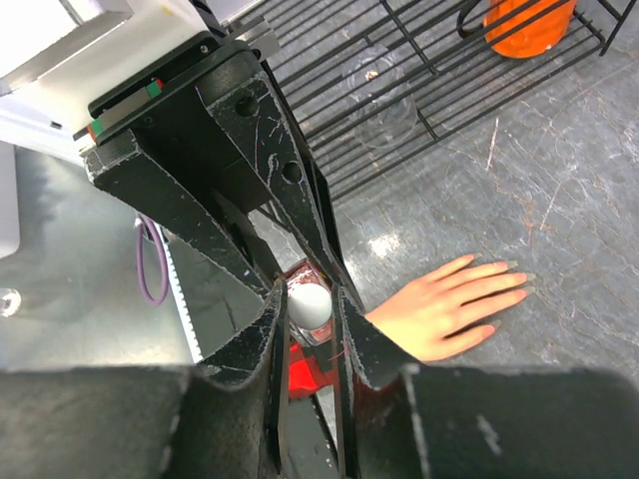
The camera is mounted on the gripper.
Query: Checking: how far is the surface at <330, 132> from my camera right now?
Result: roughly 51.6 centimeters
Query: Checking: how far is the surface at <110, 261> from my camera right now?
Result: roughly 56.7 centimeters
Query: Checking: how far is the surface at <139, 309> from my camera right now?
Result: roughly 53.6 centimeters
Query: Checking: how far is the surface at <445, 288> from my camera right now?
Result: roughly 41.3 centimeters
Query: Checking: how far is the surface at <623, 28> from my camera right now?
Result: roughly 44.8 centimeters
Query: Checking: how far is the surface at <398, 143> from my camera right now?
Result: roughly 48.7 centimeters
